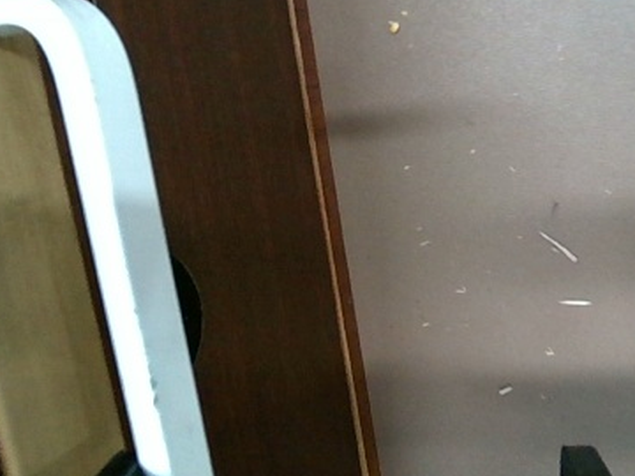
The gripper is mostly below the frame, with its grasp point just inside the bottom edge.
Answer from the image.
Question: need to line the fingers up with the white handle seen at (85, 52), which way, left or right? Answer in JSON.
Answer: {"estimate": "left"}

